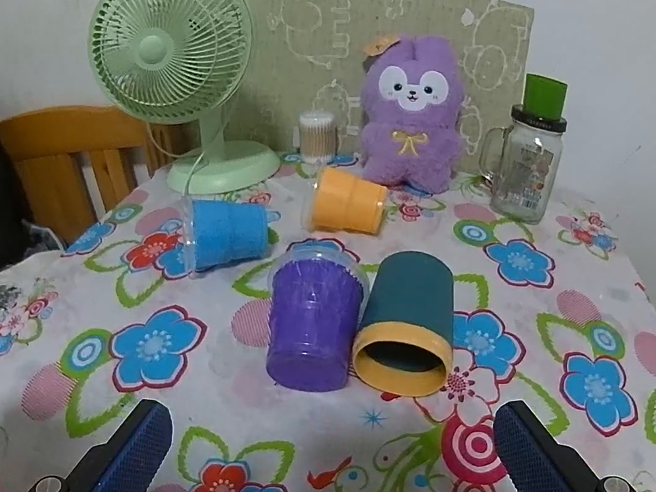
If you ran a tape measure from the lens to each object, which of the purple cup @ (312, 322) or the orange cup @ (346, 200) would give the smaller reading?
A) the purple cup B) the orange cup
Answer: A
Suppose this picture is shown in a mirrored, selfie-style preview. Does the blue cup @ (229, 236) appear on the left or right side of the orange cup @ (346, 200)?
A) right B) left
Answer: A
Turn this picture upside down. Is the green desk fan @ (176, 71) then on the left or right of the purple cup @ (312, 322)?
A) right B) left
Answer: A
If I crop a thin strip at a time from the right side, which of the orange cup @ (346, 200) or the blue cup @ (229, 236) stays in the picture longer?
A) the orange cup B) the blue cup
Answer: B
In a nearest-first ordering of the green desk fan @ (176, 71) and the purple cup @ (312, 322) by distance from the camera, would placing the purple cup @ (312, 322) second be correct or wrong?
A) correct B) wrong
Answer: B
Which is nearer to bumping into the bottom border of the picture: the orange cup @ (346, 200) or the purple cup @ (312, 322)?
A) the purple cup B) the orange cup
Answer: A
